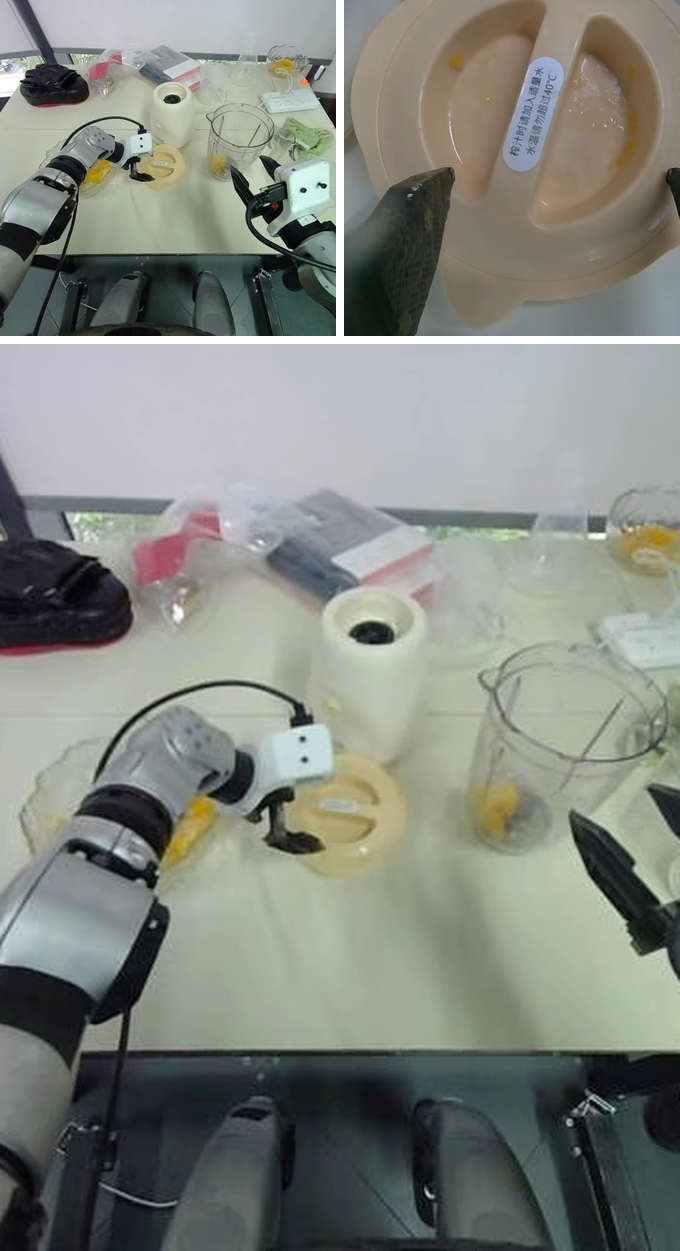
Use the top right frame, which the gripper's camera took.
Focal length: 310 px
Along the camera's viewing axis, the white label at 533,114 is 10.1 centimetres out.
The physical length of the white label at 533,114 comes to roughly 4.0 centimetres.
From the image, the width of the white label at 533,114 is estimated at 1.3 centimetres.
